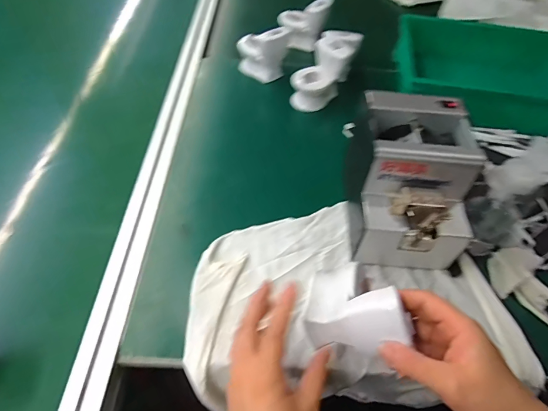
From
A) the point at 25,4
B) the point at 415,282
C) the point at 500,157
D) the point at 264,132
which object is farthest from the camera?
the point at 25,4

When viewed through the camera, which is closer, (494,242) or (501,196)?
(501,196)

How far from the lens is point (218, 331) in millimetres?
417

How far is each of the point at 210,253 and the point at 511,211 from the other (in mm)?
408

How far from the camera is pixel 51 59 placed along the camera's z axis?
62.95 inches

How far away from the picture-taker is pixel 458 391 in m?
0.286

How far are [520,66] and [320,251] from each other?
59.4cm

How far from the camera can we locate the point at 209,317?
42.1 centimetres

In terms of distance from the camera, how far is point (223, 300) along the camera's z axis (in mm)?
435

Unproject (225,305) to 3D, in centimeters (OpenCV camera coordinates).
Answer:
(-5.7, 11.7, 43.4)

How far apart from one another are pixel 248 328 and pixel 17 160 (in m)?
1.687

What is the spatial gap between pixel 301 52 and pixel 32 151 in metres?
1.405

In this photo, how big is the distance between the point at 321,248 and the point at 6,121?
1.600m

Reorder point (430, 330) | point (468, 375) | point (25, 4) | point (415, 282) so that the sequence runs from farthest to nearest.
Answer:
1. point (25, 4)
2. point (415, 282)
3. point (430, 330)
4. point (468, 375)

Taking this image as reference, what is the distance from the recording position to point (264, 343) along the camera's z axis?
1.012 ft

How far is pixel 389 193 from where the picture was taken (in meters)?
0.448

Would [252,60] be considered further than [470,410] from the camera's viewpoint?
Yes

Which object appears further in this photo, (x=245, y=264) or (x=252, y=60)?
(x=252, y=60)

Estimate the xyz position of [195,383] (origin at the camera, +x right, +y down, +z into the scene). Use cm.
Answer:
(-8.5, 19.2, 40.0)

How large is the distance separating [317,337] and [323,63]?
1.608ft

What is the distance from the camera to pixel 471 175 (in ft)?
1.418

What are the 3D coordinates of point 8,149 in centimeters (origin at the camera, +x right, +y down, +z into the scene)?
(-110.4, -23.3, 153.7)

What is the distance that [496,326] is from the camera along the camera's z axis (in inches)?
16.95
